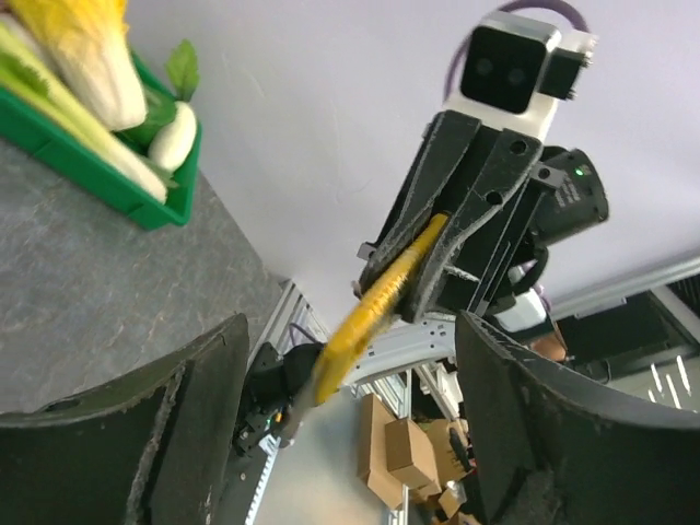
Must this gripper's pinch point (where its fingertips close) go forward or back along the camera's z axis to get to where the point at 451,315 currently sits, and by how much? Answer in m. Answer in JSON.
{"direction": "forward", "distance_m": 0.062}

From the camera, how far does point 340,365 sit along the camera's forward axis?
129 mm

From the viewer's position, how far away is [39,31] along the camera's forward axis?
1.528 ft

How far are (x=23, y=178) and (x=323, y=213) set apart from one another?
495mm

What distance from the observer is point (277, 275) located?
924mm

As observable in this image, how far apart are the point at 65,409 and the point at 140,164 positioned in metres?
0.564

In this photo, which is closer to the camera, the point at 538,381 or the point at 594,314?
the point at 538,381

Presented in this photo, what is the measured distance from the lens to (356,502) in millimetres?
821

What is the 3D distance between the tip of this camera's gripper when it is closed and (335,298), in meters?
0.813

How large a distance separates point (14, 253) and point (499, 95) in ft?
1.578

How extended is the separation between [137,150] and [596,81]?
2.405 feet

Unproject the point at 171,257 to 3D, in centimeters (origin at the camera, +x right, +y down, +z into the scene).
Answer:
(-27.8, -0.9, 64.0)

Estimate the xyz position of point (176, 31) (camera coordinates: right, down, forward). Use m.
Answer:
(-0.312, -0.402, 0.734)

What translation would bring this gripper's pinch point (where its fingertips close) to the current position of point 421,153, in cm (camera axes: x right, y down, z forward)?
(3.6, -7.6, 7.1)

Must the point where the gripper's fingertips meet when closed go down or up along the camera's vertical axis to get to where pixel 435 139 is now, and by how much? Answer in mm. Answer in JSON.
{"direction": "up", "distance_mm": 83}

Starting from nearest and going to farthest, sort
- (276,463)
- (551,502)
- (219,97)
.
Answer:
(551,502)
(276,463)
(219,97)

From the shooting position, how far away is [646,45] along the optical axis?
2.165ft

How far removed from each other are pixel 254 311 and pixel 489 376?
0.708 metres

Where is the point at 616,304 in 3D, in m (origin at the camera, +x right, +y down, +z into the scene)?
(0.593, 0.094, 0.972)

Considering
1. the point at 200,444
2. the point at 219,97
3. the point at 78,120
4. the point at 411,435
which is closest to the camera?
the point at 200,444

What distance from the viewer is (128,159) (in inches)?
21.23

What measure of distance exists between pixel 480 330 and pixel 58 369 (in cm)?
46.7

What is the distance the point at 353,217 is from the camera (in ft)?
2.827

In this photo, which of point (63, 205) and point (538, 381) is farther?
point (63, 205)

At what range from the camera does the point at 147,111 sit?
603mm

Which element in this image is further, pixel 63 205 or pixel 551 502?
pixel 63 205

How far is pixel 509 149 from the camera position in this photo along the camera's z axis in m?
0.212
